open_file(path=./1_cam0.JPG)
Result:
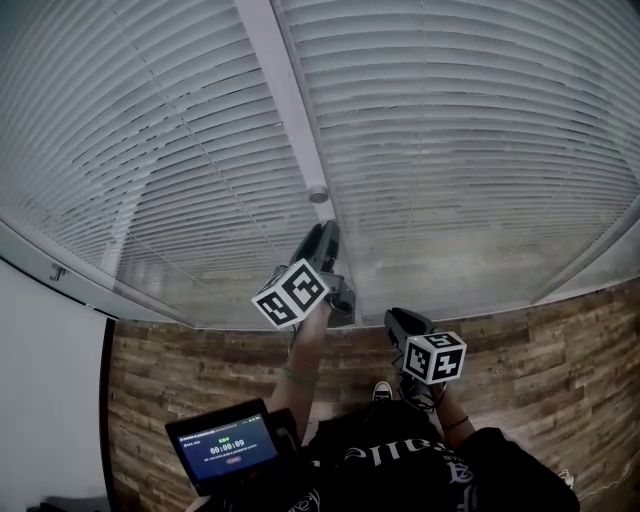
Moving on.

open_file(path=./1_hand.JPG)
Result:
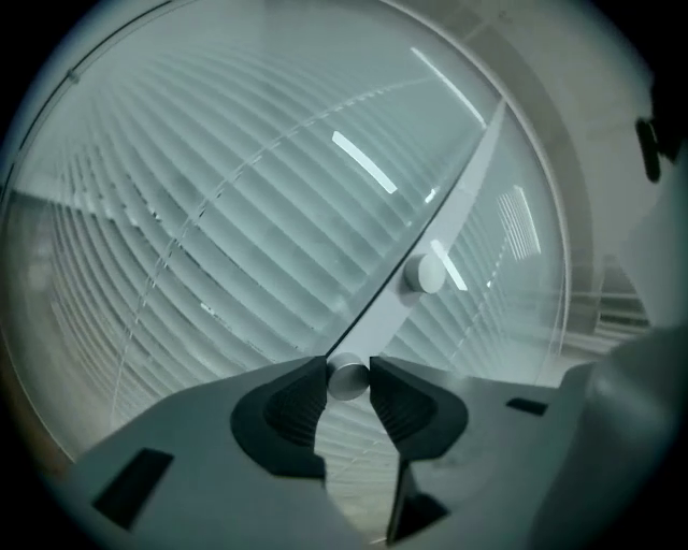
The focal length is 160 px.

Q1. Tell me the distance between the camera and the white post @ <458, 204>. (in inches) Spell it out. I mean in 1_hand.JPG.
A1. five inches

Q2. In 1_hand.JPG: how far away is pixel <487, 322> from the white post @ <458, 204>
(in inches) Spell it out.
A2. eight inches

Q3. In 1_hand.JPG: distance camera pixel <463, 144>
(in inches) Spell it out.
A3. eight inches

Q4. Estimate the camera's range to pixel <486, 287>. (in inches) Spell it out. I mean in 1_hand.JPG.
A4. eight inches

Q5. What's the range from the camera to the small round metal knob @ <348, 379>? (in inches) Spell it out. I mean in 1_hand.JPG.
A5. four inches

